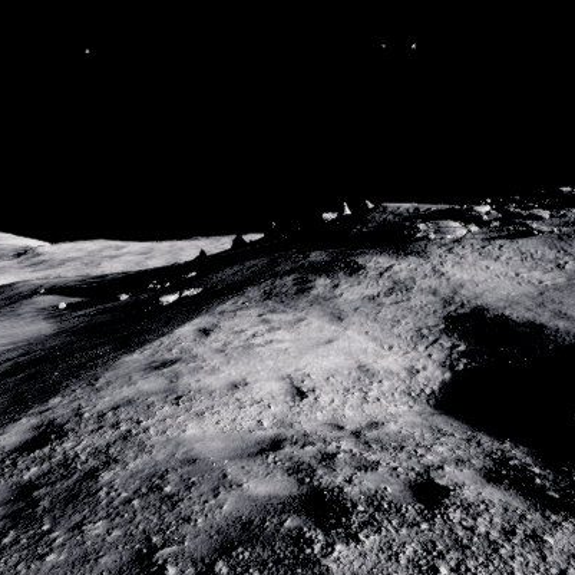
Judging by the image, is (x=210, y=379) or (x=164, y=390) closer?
(x=164, y=390)

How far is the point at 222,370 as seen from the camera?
8592 mm

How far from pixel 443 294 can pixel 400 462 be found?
11547 millimetres

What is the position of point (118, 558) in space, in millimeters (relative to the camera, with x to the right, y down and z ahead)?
(-1271, 2044, 3135)

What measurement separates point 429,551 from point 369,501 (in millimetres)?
848

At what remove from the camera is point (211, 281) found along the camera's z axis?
23.7 metres

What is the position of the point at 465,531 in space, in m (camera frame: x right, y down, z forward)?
(1.37, 1.91, 3.58)

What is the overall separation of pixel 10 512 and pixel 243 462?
7.75ft

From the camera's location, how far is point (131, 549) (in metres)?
3.24

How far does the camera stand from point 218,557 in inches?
122

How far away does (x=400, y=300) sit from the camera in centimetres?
1547

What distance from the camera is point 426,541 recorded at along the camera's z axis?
3367 millimetres

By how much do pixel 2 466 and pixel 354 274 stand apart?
15.7 meters

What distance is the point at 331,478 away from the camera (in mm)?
4524

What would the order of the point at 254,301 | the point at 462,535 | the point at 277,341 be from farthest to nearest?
the point at 254,301
the point at 277,341
the point at 462,535

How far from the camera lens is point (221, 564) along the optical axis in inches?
119

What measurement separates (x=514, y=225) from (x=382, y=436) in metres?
22.6

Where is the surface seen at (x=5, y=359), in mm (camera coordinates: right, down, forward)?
(-8065, 2054, 12085)

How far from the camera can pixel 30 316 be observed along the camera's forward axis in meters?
23.9

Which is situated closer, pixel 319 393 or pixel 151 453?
pixel 151 453

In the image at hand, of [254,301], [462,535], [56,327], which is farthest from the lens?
[56,327]

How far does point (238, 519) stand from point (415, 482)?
1918 millimetres

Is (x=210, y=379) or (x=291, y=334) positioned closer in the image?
(x=210, y=379)
